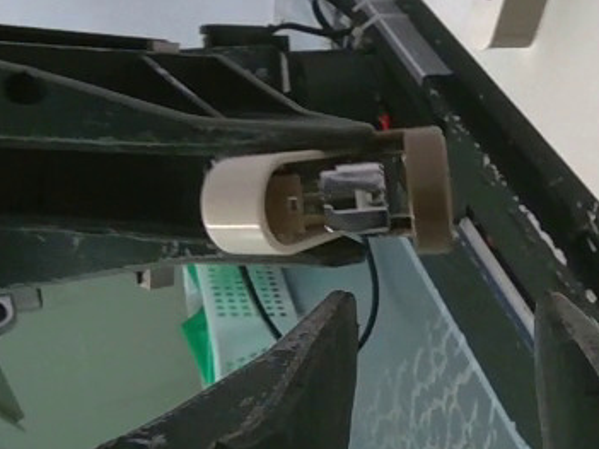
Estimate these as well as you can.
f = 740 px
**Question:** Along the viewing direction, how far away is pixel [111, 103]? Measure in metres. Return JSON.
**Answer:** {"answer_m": 0.183}

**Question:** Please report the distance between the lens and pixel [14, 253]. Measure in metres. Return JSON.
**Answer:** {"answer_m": 0.196}

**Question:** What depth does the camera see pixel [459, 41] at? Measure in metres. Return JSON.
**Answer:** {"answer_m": 0.426}

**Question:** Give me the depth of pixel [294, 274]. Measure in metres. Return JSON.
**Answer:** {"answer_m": 0.849}

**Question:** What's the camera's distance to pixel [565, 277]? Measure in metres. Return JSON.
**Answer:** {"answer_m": 0.347}

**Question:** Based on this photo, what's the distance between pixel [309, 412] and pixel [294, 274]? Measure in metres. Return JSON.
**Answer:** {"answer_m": 0.756}

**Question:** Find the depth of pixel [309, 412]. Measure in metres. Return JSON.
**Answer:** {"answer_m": 0.093}

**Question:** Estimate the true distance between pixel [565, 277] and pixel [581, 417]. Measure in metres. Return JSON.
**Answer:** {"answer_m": 0.278}

